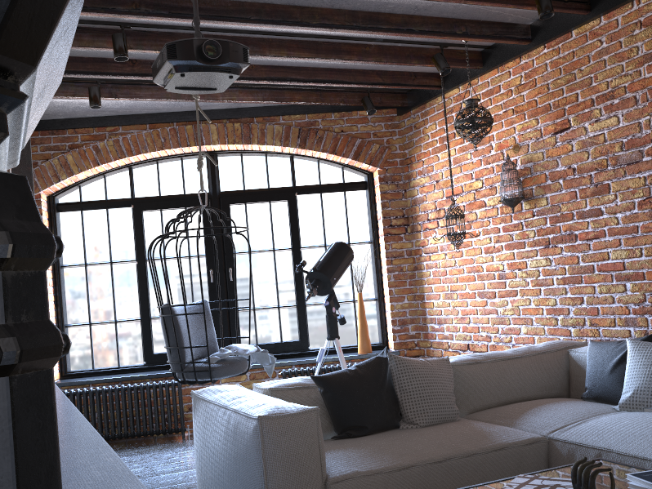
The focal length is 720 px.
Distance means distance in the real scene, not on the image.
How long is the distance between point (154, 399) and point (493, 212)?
9.92ft

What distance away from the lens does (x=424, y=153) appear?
6145mm

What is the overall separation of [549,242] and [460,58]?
1.46m

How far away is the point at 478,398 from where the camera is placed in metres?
3.97

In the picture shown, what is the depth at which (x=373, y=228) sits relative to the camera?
21.6 feet

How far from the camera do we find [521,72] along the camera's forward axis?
503cm

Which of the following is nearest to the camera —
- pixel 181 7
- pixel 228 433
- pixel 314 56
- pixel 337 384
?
pixel 228 433

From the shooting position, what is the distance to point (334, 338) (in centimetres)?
542

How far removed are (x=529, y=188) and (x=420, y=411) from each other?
2109 mm

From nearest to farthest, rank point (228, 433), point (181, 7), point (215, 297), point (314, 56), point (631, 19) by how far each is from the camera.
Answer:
point (228, 433) → point (181, 7) → point (631, 19) → point (314, 56) → point (215, 297)

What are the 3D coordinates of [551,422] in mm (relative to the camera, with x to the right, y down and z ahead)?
(1069, 845, 3460)

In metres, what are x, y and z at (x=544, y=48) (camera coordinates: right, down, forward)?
(1.42, -1.27, 4.82)

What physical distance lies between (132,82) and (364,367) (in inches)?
113

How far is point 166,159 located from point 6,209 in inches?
251

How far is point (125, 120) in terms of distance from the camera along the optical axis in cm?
612

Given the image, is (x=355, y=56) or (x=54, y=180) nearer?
(x=355, y=56)

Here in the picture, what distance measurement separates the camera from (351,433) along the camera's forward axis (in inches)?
135

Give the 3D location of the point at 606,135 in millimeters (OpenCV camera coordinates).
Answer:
(1660, -647, 4390)

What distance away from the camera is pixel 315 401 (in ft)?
11.7

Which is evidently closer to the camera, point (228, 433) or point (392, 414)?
point (228, 433)

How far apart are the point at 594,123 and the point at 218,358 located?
8.97 feet

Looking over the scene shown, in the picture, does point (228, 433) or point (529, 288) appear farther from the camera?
point (529, 288)

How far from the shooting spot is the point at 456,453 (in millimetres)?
3099
